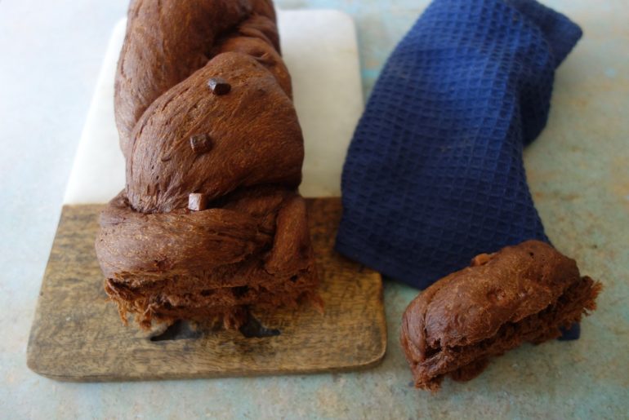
From one end to the other, the chocolate brioche slice located at x=492, y=311 is roughly 3.8 inches.
